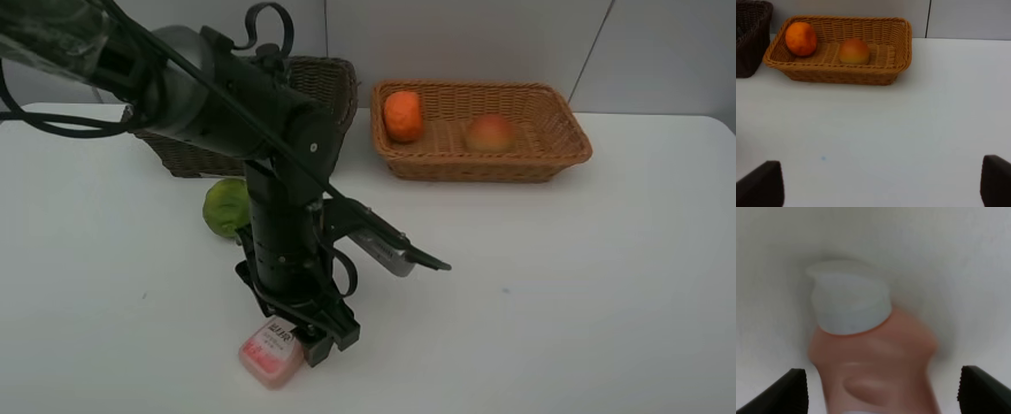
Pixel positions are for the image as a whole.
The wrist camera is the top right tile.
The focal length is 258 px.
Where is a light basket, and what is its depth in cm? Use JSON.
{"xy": [903, 47], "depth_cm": 54.8}
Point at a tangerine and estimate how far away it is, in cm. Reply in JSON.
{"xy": [800, 38], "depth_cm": 56.4}
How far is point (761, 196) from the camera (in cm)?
10.0
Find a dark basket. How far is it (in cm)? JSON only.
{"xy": [753, 38], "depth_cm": 53.0}
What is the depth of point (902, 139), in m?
0.448
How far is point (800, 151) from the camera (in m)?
0.440
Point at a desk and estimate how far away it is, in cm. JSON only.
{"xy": [907, 120], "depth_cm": 47.8}
